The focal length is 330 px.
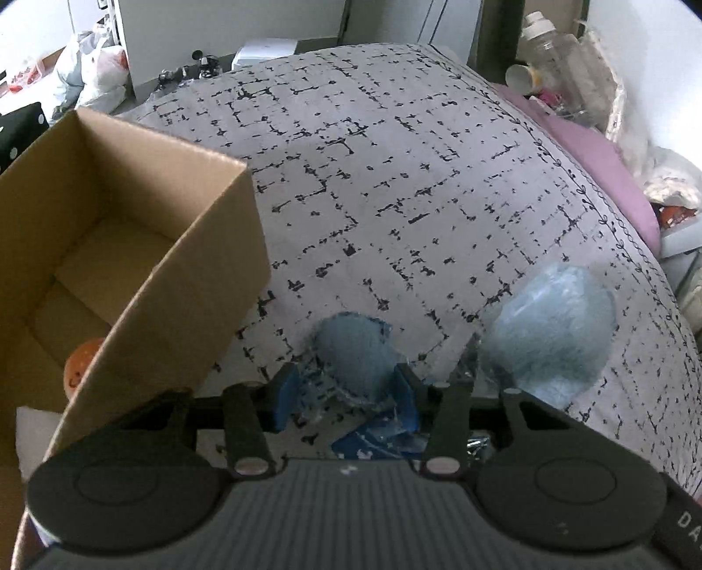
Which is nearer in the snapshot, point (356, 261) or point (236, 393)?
point (236, 393)

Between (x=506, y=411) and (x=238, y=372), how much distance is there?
135 millimetres

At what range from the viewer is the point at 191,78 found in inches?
32.35

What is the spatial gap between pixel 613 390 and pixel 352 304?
218mm

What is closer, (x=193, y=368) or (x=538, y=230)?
(x=193, y=368)

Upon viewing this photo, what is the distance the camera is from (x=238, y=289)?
14.4cm

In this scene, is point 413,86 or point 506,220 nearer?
point 506,220

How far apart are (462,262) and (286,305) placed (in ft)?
0.40

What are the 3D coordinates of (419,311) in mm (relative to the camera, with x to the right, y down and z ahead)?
(44, 11, 198)

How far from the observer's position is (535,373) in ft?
0.45

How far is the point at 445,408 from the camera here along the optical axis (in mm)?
84

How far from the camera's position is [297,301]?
0.19 m

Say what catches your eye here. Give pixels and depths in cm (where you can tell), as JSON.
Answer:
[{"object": "small blue plush", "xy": [351, 355]}, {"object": "grey bedspread", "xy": [395, 184], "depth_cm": 23.8}]

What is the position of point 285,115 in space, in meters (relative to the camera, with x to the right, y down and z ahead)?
(-0.055, -0.157, 0.255)

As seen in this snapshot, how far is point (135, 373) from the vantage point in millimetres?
90

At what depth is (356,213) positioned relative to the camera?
0.22 metres

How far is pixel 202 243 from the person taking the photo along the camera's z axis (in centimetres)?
10.3

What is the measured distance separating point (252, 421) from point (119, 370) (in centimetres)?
4.7
